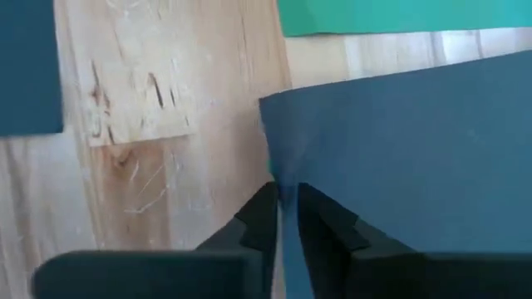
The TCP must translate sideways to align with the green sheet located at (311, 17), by 1.5 centimeters right.
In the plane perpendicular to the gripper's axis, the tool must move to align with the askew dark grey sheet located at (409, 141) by 7.7 centimeters right and 0.3 centimeters up.
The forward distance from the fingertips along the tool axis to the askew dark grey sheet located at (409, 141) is 6.0 centimeters.
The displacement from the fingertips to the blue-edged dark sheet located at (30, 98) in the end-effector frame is 9.7 centimeters left, 3.9 centimeters up and 0.3 centimeters forward.
